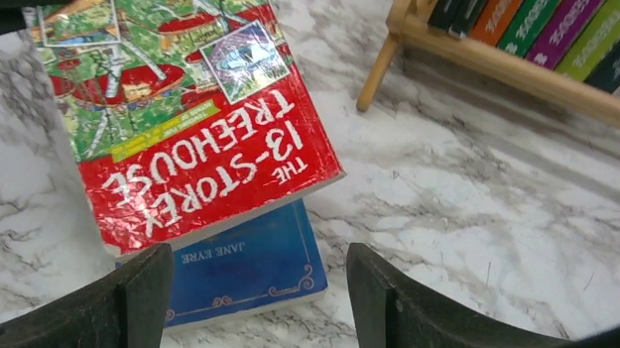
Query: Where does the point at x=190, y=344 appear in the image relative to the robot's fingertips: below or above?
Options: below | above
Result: below
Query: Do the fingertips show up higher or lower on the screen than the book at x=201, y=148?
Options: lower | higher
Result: lower
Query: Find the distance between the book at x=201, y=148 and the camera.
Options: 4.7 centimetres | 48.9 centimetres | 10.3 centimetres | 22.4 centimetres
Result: 22.4 centimetres
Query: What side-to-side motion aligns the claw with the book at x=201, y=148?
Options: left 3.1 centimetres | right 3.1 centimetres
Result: left 3.1 centimetres
